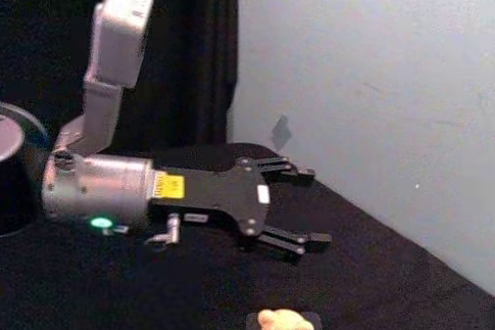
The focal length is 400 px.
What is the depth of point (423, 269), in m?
0.496
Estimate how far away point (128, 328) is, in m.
0.368
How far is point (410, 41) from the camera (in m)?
0.518
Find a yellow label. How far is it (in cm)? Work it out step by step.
Position in the image: (169, 186)
Opposite edges: (155, 185), (184, 185)
Span in the image = 184 - 155 = 29 px
Actual span: about 2.3 cm
Depth = focal length * actual span / span in the image = 400 * 2.3 / 29 = 31.7 cm
